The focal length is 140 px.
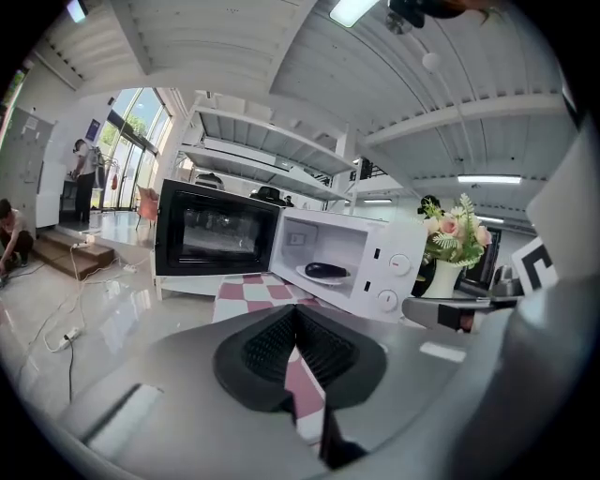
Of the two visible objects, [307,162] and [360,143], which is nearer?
[307,162]

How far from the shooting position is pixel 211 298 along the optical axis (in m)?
1.347

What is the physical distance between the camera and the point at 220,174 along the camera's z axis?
5.028 feet

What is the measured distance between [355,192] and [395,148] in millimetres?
1789

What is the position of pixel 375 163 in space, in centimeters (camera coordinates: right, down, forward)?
(165.0, -153.9, 254.8)

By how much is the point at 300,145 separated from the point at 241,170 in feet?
2.315

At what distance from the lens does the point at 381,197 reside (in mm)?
4577

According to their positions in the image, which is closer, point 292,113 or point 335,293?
point 335,293

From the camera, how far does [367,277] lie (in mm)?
291

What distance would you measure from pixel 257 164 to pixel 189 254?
1136 mm

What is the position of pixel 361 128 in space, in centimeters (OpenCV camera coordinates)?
(116.8, -195.6, 205.7)

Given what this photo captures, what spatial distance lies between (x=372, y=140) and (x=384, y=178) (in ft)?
6.975

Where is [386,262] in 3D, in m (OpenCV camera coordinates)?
(0.181, 0.051, 0.255)

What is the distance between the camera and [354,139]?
2.090 meters

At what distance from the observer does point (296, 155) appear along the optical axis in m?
1.672

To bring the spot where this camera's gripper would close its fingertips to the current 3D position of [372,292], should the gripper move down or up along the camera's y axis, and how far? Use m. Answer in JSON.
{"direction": "down", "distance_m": 0.067}

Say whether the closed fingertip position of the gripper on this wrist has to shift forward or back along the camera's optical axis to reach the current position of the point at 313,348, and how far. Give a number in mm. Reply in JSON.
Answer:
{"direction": "back", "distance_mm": 33}

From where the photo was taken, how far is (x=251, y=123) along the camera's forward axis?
1.099 meters

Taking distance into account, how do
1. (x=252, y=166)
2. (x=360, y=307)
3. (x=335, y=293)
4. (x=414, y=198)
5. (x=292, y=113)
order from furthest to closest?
(x=414, y=198), (x=292, y=113), (x=252, y=166), (x=335, y=293), (x=360, y=307)

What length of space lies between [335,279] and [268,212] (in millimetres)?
295

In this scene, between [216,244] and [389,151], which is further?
[389,151]

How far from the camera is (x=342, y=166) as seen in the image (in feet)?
5.566

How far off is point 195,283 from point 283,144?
1823mm

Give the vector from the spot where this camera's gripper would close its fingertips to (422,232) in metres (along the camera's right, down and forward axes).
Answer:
(0.226, -0.062, 0.103)

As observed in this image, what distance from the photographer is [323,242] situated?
0.669 meters

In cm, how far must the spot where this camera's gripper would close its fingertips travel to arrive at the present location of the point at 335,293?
28.1

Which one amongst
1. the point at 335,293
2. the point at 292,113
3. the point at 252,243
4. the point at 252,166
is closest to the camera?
the point at 335,293
